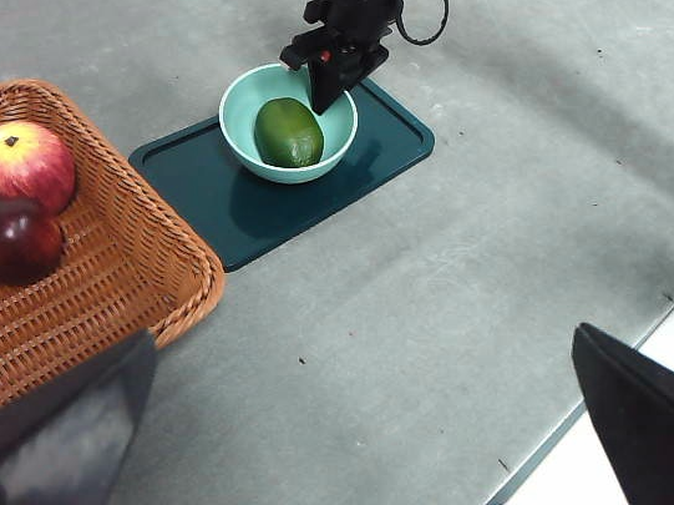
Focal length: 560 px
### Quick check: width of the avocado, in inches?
About 2.4 inches across.

